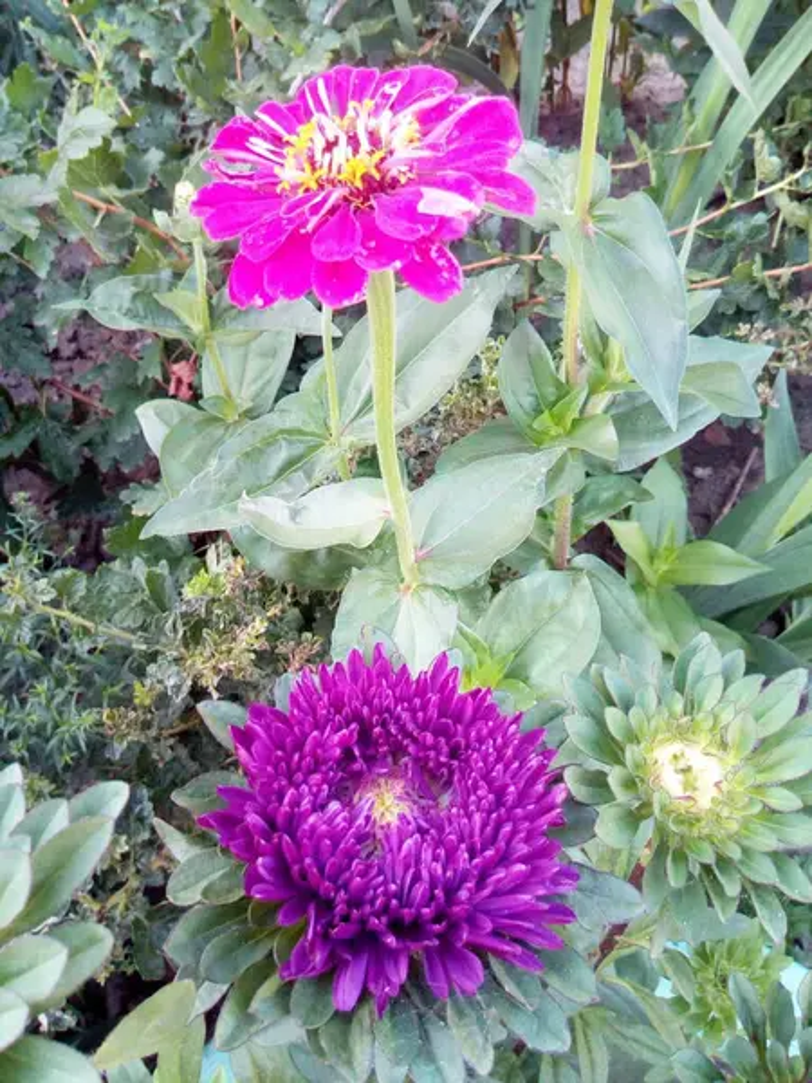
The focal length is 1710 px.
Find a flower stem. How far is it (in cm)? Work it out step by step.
Position in the image: (388, 416)
Edge pixels: (378, 271), (406, 585)
Span in pixels = √((406 − 378)² + (585 − 271)²) = 315 px
True span ≈ 8.1 cm
Depth = focal length × true span ÷ span in pixels = 1710 × 8.1 ÷ 315 = 44.0 cm
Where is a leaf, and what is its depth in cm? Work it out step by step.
Position in the image: (637, 293)
Edge pixels: (609, 199), (675, 428)
Span in pixels = √((675 − 609)² + (428 − 199)²) = 238 px
True span ≈ 6.8 cm
Depth = focal length × true span ÷ span in pixels = 1710 × 6.8 ÷ 238 = 48.9 cm
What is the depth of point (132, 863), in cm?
55.8
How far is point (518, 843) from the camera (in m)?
0.374
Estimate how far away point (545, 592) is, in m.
0.547
